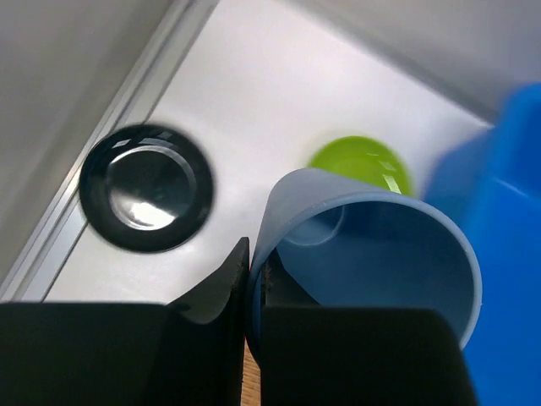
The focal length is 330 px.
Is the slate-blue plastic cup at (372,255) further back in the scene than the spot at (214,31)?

no

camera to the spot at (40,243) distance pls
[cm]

approx. 36.3 cm

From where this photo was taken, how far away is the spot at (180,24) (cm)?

approx. 42.2 cm

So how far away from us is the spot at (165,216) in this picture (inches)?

approx. 14.9 in

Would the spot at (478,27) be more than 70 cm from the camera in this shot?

no

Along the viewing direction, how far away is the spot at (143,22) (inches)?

approx. 15.8 in

